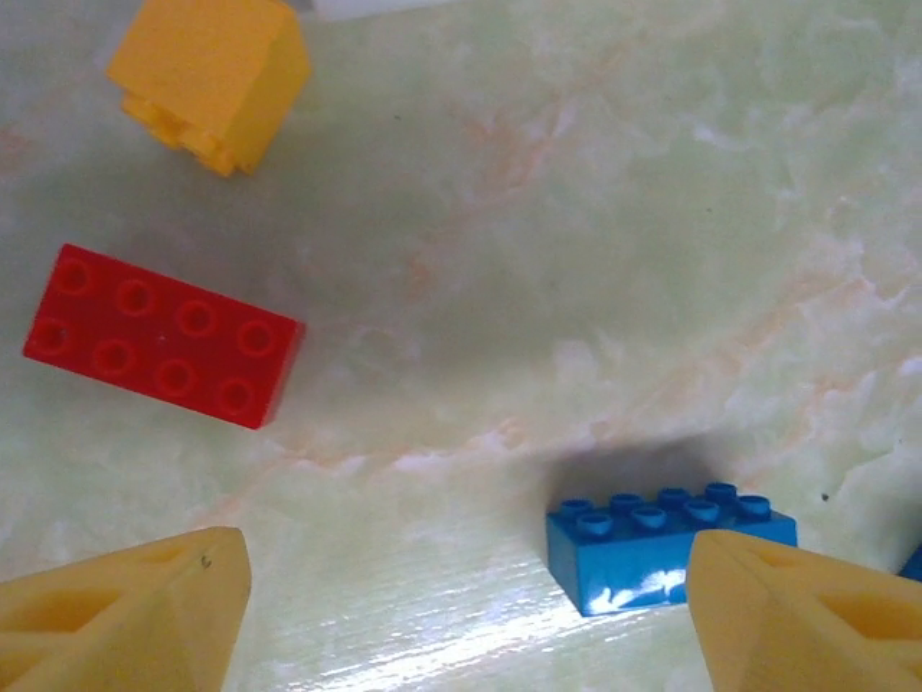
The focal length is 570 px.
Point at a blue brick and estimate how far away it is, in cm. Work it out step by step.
Pixel: (670, 548)
Opposite edges: (665, 489), (679, 603)
Size in pixels = sqrt((679 - 665)^2 + (603 - 489)^2) = 115 px
Actual size: about 3.4 cm
Distance from the camera = focal length * actual size / size in pixels = 570 * 3.4 / 115 = 16.9 cm
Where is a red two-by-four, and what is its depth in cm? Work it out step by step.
Pixel: (162, 335)
Opposite edges: (42, 298), (284, 379)
Size in pixels = sqrt((284 - 42)^2 + (379 - 298)^2) = 255 px
Actual size: about 6.4 cm
Distance from the camera = focal length * actual size / size in pixels = 570 * 6.4 / 255 = 14.3 cm
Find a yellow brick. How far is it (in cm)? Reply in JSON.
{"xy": [209, 80], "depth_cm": 13.9}
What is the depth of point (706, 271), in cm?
18.8
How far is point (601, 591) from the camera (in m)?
0.150
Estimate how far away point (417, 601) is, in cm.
17.5
